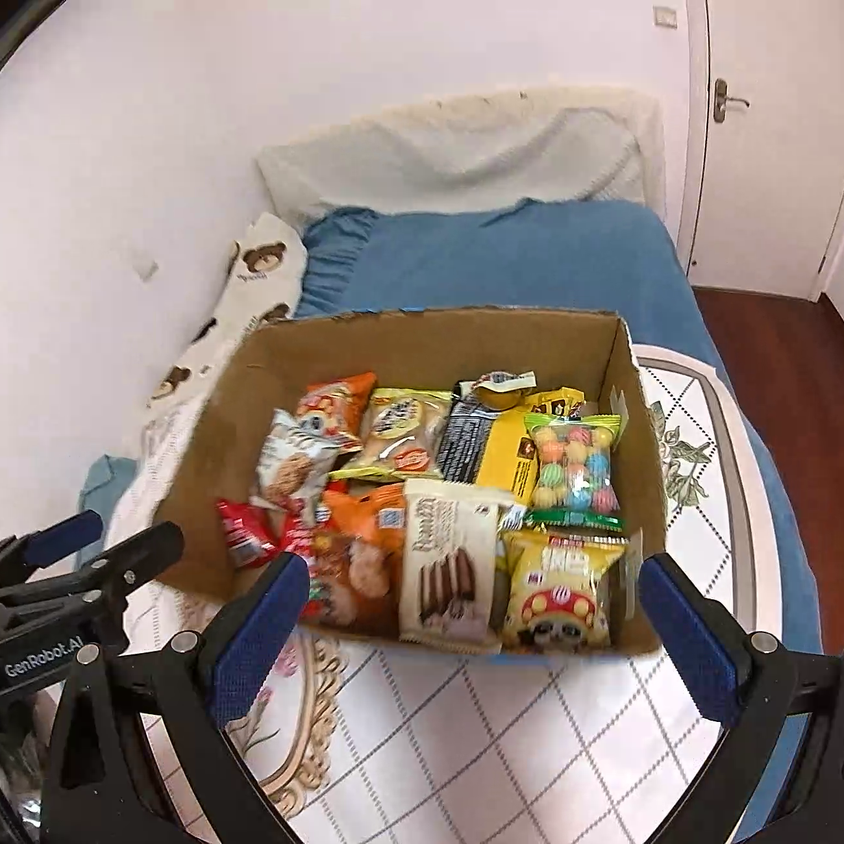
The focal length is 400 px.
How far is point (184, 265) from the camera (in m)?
0.981
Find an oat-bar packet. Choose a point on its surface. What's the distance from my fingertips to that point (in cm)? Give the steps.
Where the fingertips would meet: pixel (477, 549), depth ~ 12.9 cm
Oat-bar packet: pixel (451, 520), depth ~ 25.8 cm
Forward = object depth - fingertip depth = 25.8 - 12.9 = 12.9 cm
Right of the fingertips ~ -1.6 cm
Down from the fingertips ~ 1.7 cm
Straight-line distance = sqrt(forward**2 + right**2 + down**2) = sqrt(12.9**2 + (-1.6)**2 + 1.7**2) = 13.1 cm
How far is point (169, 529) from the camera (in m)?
0.128
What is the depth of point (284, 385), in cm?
38.5
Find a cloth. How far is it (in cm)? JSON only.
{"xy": [462, 153], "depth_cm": 114.8}
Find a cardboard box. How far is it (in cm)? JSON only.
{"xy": [430, 350], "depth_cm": 34.3}
